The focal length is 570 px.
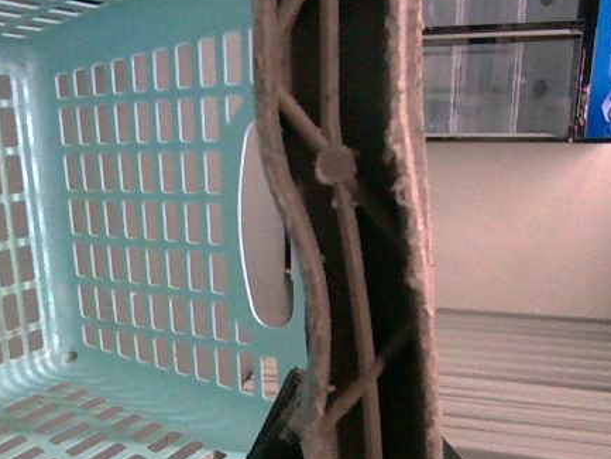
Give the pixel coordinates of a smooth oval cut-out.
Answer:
(264, 225)

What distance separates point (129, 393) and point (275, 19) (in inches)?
12.21

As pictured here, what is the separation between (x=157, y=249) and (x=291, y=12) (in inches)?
10.44

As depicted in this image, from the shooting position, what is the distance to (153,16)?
0.286 metres

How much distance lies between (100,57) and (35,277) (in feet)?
0.466

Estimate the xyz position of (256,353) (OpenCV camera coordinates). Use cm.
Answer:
(-2.7, 6.7, 30.0)

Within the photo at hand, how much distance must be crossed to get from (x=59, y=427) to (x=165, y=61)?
210 mm

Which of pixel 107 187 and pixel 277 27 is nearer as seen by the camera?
pixel 277 27

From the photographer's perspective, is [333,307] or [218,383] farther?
[218,383]

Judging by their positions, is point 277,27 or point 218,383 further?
point 218,383

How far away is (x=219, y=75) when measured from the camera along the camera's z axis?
0.282m

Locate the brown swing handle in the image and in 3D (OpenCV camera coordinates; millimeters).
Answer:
(345, 205), at (5, -3, 76)

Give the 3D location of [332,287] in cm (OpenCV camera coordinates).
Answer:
(0.4, 0.8, 7.7)

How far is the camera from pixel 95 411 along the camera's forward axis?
32.1 cm

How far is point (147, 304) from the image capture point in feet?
1.097

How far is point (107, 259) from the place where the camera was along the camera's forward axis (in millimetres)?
344

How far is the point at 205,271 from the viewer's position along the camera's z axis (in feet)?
1.017

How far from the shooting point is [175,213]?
0.313m

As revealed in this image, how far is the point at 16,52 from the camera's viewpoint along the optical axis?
1.068 ft
